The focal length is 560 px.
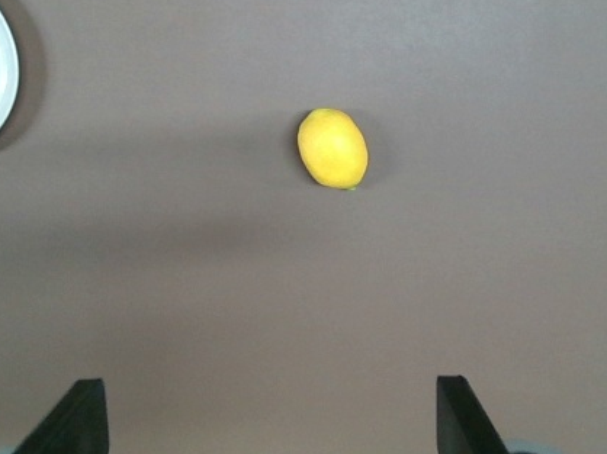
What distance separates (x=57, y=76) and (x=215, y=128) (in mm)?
170

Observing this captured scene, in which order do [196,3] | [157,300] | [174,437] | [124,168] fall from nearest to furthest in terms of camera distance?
[196,3] → [124,168] → [157,300] → [174,437]

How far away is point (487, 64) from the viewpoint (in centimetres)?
55.6

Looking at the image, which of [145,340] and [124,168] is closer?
[124,168]

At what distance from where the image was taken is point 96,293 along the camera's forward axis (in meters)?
0.632

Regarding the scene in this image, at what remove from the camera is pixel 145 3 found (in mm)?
545

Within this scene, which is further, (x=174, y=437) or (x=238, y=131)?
(x=174, y=437)

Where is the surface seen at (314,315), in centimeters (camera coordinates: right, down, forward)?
(1.2, 9.7, 63.5)

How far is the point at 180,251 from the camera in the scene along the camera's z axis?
61.7 cm

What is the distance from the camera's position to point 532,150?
58.0 centimetres

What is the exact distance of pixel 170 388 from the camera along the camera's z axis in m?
0.662

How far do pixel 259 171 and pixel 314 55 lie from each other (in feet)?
0.436

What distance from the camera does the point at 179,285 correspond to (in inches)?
24.70

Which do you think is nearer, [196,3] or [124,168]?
[196,3]

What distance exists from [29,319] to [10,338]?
0.033 meters

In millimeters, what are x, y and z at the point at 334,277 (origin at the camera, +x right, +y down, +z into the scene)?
(34, 55, 623)

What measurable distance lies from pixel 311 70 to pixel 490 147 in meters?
0.203

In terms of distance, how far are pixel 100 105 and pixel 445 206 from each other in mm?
376

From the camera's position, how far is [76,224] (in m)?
0.610

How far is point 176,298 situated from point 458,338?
0.318 metres

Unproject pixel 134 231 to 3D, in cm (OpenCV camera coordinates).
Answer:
(-18.3, 0.4, 61.1)

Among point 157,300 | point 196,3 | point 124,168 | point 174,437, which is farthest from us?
point 174,437

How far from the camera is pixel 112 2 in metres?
0.545
